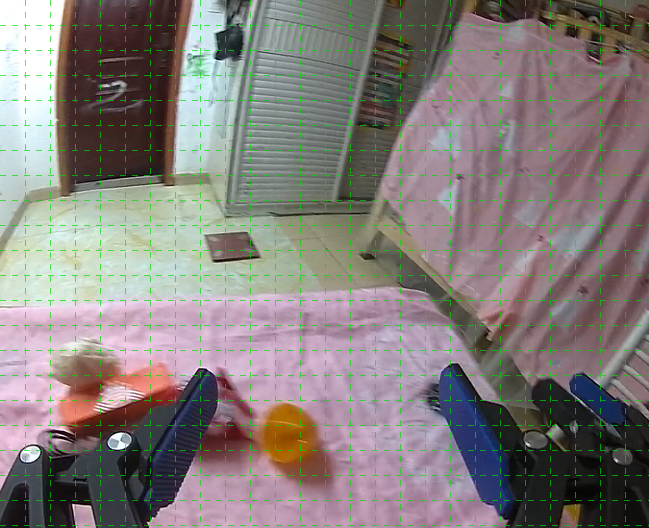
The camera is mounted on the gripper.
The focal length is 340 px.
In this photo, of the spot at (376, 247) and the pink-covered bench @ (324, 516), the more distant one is the spot at (376, 247).
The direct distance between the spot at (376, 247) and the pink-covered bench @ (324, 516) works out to 183 centimeters.
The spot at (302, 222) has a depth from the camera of 222 centimeters.
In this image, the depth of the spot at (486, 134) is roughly 128 centimeters.
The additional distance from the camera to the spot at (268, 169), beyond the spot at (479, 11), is 76 centimeters.
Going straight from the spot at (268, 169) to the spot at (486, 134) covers 128 centimeters.
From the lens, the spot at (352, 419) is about 25 centimeters away.
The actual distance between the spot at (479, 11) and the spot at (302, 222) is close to 171 centimeters.
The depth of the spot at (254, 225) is 206 centimeters.
